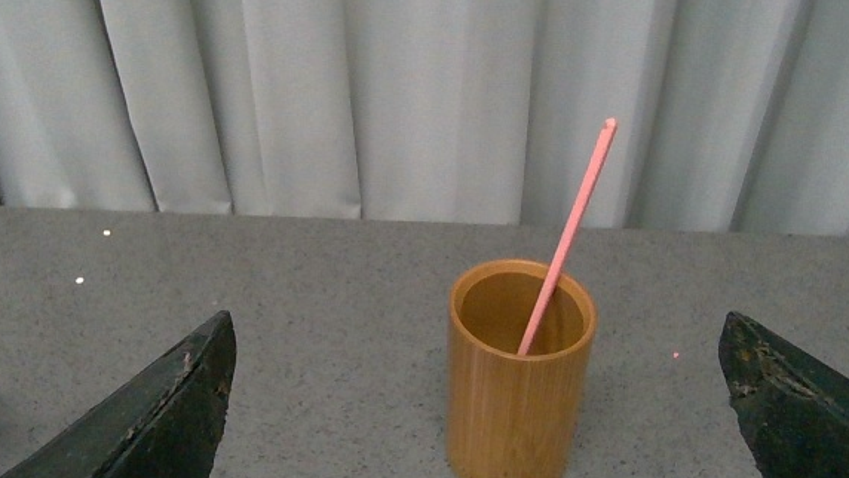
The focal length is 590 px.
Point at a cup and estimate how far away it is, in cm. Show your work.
Pixel: (514, 403)
Opposite edges: (450, 379), (582, 384)
Span in pixels = √((582 - 450)² + (384 - 379)²) = 132 px
Physical span ≈ 7.3 cm
Depth = focal length · physical span / span in pixels = 590 · 7.3 / 132 = 32.6 cm
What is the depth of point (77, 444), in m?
0.069
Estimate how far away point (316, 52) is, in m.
0.534
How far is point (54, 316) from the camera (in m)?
0.506
